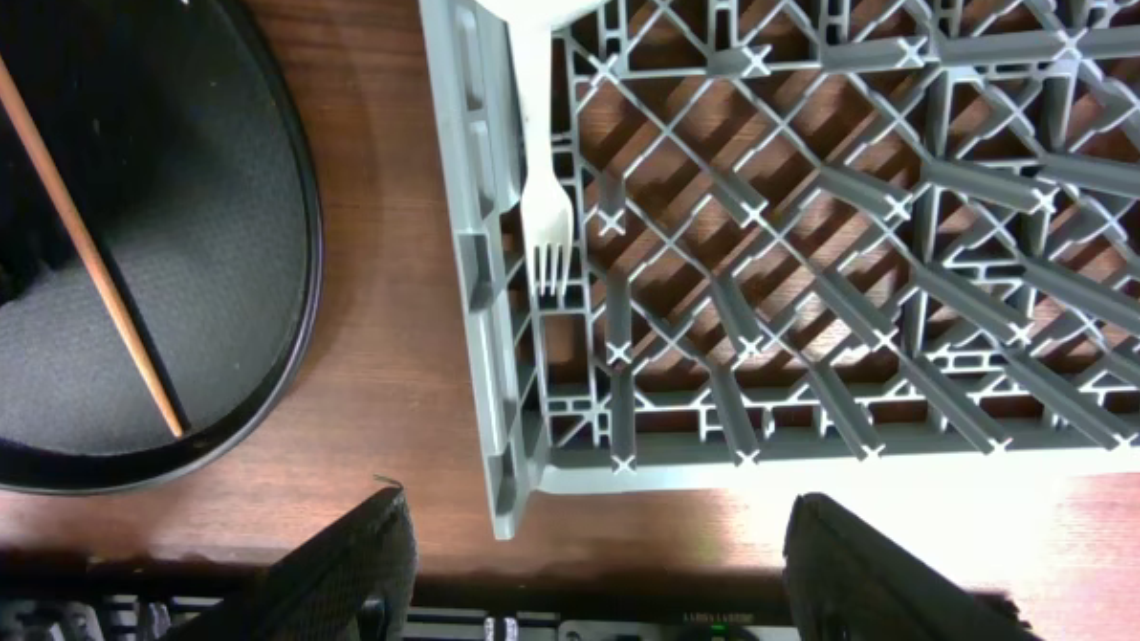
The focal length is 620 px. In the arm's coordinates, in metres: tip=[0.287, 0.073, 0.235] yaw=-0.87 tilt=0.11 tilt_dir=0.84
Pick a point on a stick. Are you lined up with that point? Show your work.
Stick: at (56, 188)
Spot straight below the gripper: (611, 219)
Offset right in the picture ~ -0.295 m
Offset up in the picture ~ 0.015 m
Picture right, in the arm's axes = (cos(yaw), sin(yaw)) = (cos(-0.87), sin(-0.87)) = (0.645, -0.764)
Picture up, in the arm's axes = (-sin(yaw), cos(yaw)) = (0.764, 0.645)
Move = offset right * picture right + offset up * picture up = -0.295 * (0.645, -0.764) + 0.015 * (0.764, 0.645) = (-0.179, 0.235) m
Target = tip + move = (0.287, 0.073) + (-0.179, 0.235) = (0.108, 0.308) m
Length of the move = sqrt((-0.179)**2 + 0.235**2) = 0.295 m
Lined up (within 0.02 m)? 0.295 >= 0.02, so no
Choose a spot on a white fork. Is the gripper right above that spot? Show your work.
White fork: at (544, 198)
Spot straight below the gripper: (611, 219)
Offset right in the picture ~ -0.031 m
Offset up in the picture ~ 0.016 m
Picture right, in the arm's axes = (cos(yaw), sin(yaw)) = (cos(-0.87), sin(-0.87)) = (0.645, -0.764)
Picture up, in the arm's axes = (-sin(yaw), cos(yaw)) = (0.764, 0.645)
Move = offset right * picture right + offset up * picture up = -0.031 * (0.645, -0.764) + 0.016 * (0.764, 0.645) = (-0.008, 0.034) m
Target = tip + move = (0.287, 0.073) + (-0.008, 0.034) = (0.279, 0.107) m
Length of the move = sqrt((-0.008)**2 + 0.034**2) = 0.035 m
Lined up (within 0.02 m)? 0.035 >= 0.02, so no
